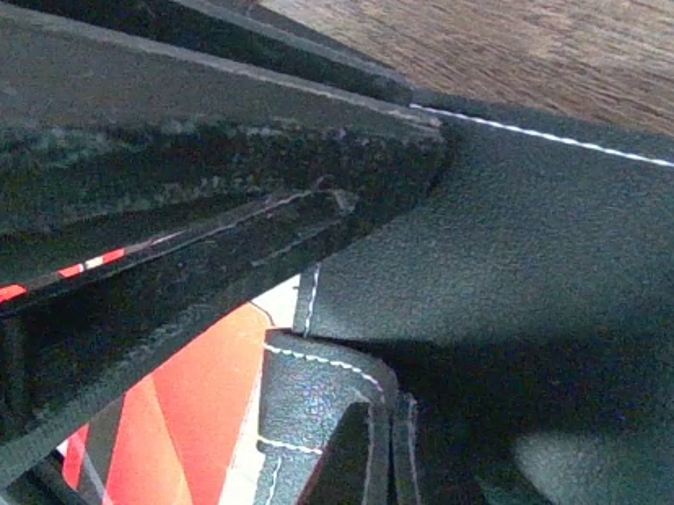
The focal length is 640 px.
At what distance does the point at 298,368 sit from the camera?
0.358 feet

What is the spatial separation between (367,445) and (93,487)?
5.35 inches

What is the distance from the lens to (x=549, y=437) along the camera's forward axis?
9.0 cm

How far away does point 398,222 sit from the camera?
99 millimetres

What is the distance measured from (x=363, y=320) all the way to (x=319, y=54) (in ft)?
0.143

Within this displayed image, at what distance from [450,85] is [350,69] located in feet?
0.099

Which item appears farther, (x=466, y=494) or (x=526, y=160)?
(x=526, y=160)

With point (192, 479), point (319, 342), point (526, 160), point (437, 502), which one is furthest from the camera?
point (192, 479)

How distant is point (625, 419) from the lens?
0.084 m

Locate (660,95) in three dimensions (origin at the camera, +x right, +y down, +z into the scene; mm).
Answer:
(49, -24, 91)

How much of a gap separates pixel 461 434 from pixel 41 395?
0.191 feet

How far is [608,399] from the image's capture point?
0.279 ft

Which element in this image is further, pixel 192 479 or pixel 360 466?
pixel 192 479

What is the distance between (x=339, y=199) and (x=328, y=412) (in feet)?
0.131

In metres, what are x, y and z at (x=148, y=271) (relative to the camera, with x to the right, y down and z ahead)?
(-0.023, 0.002, 0.080)

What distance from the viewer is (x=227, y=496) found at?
0.158 m

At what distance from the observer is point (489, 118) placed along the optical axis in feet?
0.292

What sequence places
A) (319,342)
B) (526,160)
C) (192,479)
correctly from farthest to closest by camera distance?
(192,479) > (319,342) > (526,160)

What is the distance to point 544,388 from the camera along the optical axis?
0.089m

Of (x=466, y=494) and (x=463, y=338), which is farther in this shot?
(x=463, y=338)

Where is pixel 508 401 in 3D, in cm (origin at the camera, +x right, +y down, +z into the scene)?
(2.5, 2.2, 9.2)

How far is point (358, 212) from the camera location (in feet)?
0.281

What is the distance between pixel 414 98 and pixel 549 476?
0.192 feet
